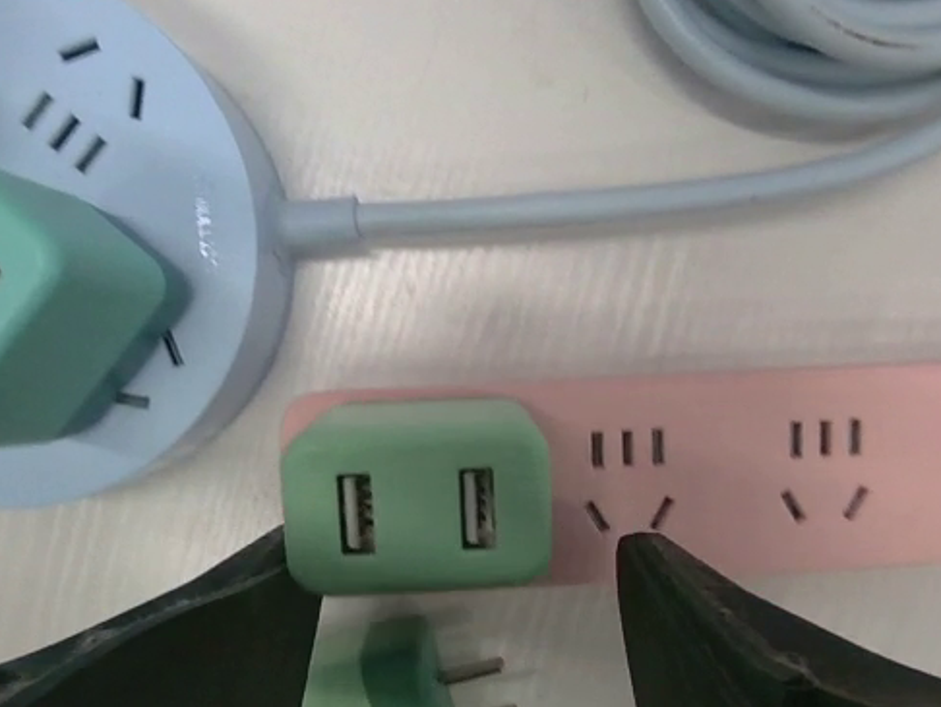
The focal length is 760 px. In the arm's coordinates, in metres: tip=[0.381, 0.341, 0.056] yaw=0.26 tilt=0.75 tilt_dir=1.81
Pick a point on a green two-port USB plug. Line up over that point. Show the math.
Green two-port USB plug: at (419, 496)
Where the gripper would land: (468, 540)
Gap right in the picture ≈ -0.007 m
Gap up in the picture ≈ 0.015 m
Picture right, in the arm's axes = (cos(yaw), sin(yaw)) = (cos(0.26), sin(0.26)) = (0.966, 0.257)
Picture up, in the arm's axes = (-sin(yaw), cos(yaw)) = (-0.257, 0.966)
Move = gap right × picture right + gap up × picture up = -0.007 × (0.966, 0.257) + 0.015 × (-0.257, 0.966) = (-0.011, 0.013) m
New position = tip + move = (0.381, 0.341) + (-0.011, 0.013) = (0.370, 0.354) m
Length of the move = √((-0.011)² + 0.013²) = 0.017 m
Lined up before moving (within 0.02 m)? 0.017 < 0.02, so yes
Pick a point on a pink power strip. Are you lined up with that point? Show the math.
Pink power strip: at (837, 463)
Where the gripper would land: (468, 540)
Gap right in the picture ≈ 0.078 m
Gap up in the picture ≈ 0.013 m
Picture right, in the arm's axes = (cos(yaw), sin(yaw)) = (cos(0.26), sin(0.26)) = (0.966, 0.257)
Picture up, in the arm's axes = (-sin(yaw), cos(yaw)) = (-0.257, 0.966)
Move = gap right × picture right + gap up × picture up = 0.078 × (0.966, 0.257) + 0.013 × (-0.257, 0.966) = (0.072, 0.033) m
New position = tip + move = (0.381, 0.341) + (0.072, 0.033) = (0.453, 0.374) m
Length of the move = √(0.072² + 0.033²) = 0.079 m
Lined up (within 0.02 m)? 0.079 ≥ 0.02, so no
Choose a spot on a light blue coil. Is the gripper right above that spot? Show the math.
Light blue coil: at (837, 64)
Where the gripper would land: (468, 540)
Gap right in the picture ≈ 0.076 m
Gap up in the picture ≈ 0.097 m
Picture right, in the arm's axes = (cos(yaw), sin(yaw)) = (cos(0.26), sin(0.26)) = (0.966, 0.257)
Picture up, in the arm's axes = (-sin(yaw), cos(yaw)) = (-0.257, 0.966)
Move = gap right × picture right + gap up × picture up = 0.076 × (0.966, 0.257) + 0.097 × (-0.257, 0.966) = (0.048, 0.113) m
New position = tip + move = (0.381, 0.341) + (0.048, 0.113) = (0.429, 0.454) m
Length of the move = √(0.048² + 0.113²) = 0.123 m
Lined up (within 0.02 m)? 0.123 ≥ 0.02, so no
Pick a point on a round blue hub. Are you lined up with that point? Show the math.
Round blue hub: at (215, 239)
Where the gripper would land: (468, 540)
Gap right in the picture ≈ -0.050 m
Gap up in the picture ≈ 0.059 m
Picture right, in the arm's axes = (cos(yaw), sin(yaw)) = (cos(0.26), sin(0.26)) = (0.966, 0.257)
Picture up, in the arm's axes = (-sin(yaw), cos(yaw)) = (-0.257, 0.966)
Move = gap right × picture right + gap up × picture up = -0.050 × (0.966, 0.257) + 0.059 × (-0.257, 0.966) = (-0.063, 0.044) m
New position = tip + move = (0.381, 0.341) + (-0.063, 0.044) = (0.318, 0.385) m
Length of the move = √((-0.063)² + 0.044²) = 0.077 m
Lined up (within 0.02 m)? 0.077 ≥ 0.02, so no
